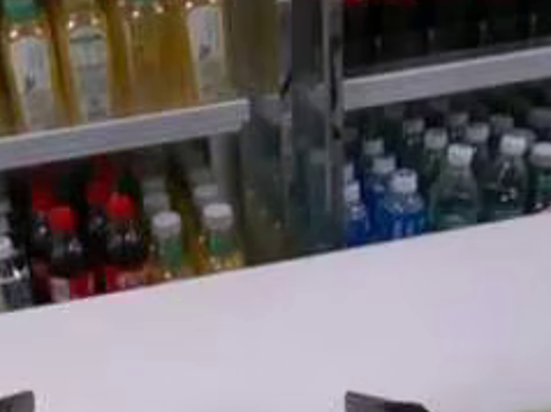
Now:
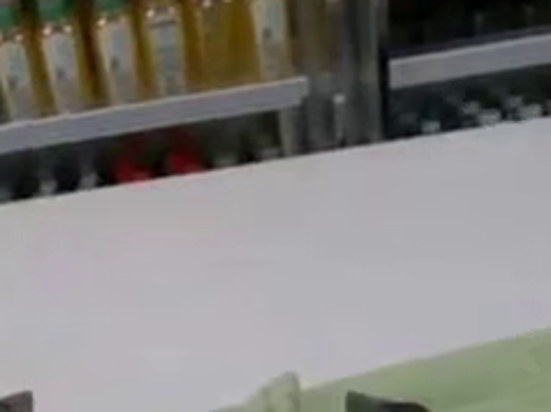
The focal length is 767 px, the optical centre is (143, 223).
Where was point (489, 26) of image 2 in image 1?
[443, 44]
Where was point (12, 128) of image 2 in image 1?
out of view
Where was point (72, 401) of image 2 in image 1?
out of view
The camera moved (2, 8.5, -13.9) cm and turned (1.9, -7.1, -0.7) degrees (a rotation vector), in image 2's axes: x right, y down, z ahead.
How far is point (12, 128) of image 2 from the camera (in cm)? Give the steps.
Match in image 1: out of view, so can't triangulate
Depth ≈ 106.2 cm
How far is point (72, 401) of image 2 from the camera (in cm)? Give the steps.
Match in image 1: out of view, so can't triangulate
Depth ≈ 33.6 cm
